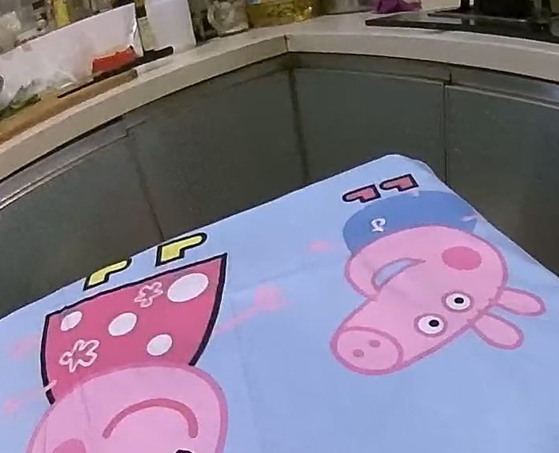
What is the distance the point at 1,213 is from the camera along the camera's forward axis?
72.4cm

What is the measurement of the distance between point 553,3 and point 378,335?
3.446ft

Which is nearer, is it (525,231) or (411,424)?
(411,424)

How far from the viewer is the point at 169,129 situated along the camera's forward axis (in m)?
0.90

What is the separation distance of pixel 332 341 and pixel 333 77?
70.5cm

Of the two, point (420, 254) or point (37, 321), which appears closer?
point (420, 254)

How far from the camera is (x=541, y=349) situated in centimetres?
29.8

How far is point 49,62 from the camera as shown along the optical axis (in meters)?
1.12

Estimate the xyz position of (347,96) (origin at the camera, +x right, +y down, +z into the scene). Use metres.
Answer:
(0.123, -0.260, 0.932)

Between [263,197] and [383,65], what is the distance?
40.2 centimetres

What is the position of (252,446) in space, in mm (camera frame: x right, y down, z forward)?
(-22, 140, 293)

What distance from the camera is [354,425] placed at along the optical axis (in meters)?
0.29

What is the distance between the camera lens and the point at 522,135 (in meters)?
0.66

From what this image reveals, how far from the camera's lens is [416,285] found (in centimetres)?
38.6

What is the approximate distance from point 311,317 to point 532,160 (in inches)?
19.03

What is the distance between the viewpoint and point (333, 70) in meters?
0.93

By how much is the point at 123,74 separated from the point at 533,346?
2.749ft

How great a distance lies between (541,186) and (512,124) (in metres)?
0.11

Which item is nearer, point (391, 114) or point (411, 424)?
point (411, 424)

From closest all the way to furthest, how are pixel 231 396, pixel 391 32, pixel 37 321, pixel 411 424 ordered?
pixel 411 424 → pixel 231 396 → pixel 37 321 → pixel 391 32

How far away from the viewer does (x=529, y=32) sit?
646 millimetres

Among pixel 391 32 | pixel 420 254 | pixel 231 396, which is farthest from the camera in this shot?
pixel 391 32

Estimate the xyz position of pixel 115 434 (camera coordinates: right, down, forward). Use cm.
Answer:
(-12.9, 14.5, 32.4)
